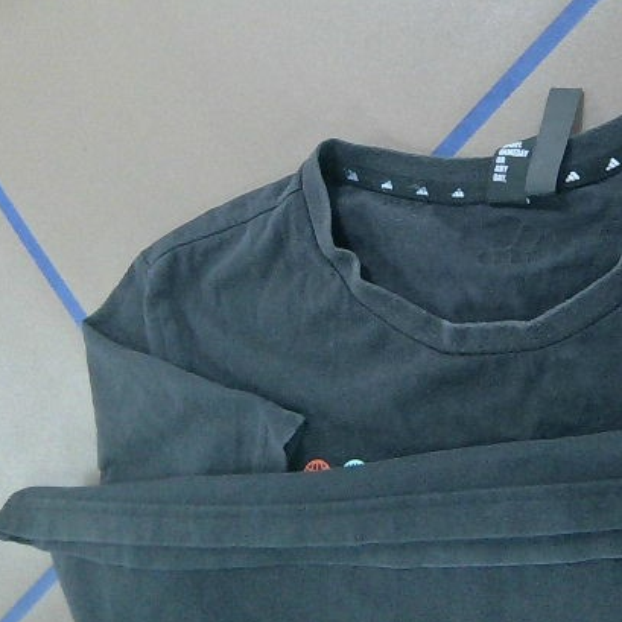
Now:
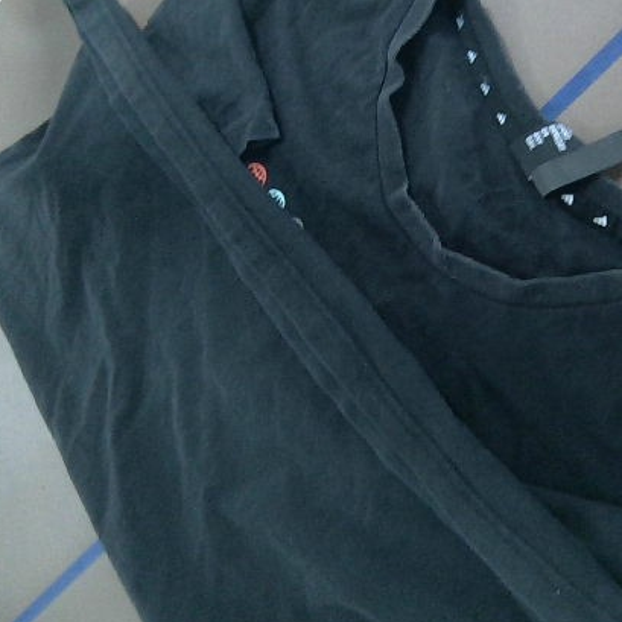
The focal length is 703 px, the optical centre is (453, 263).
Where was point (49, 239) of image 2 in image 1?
out of view
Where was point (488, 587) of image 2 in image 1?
out of view
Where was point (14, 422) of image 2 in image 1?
out of view
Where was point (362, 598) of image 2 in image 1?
out of view
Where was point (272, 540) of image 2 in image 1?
out of view
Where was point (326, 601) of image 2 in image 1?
out of view
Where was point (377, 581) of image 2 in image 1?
out of view
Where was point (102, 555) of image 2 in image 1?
out of view
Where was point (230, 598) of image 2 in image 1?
out of view
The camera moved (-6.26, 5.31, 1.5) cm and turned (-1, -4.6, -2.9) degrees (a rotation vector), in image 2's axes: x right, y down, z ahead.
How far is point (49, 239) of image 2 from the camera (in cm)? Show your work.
In image 1: out of view, so can't triangulate
Depth by eye ≈ 51.6 cm
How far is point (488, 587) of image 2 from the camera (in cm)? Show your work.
In image 1: out of view, so can't triangulate
Depth by eye ≈ 35.0 cm
